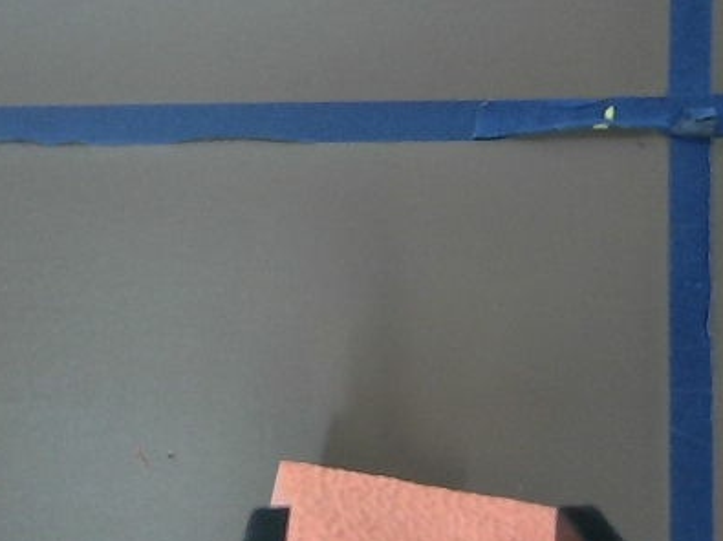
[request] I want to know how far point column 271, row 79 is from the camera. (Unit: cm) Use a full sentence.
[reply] Point column 271, row 79 appears at a camera distance of 20.1 centimetres.
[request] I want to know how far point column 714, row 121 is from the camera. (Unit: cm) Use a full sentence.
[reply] Point column 714, row 121 appears at a camera distance of 19.5 centimetres.
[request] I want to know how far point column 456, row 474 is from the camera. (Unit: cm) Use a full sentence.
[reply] Point column 456, row 474 appears at a camera distance of 19.9 centimetres.
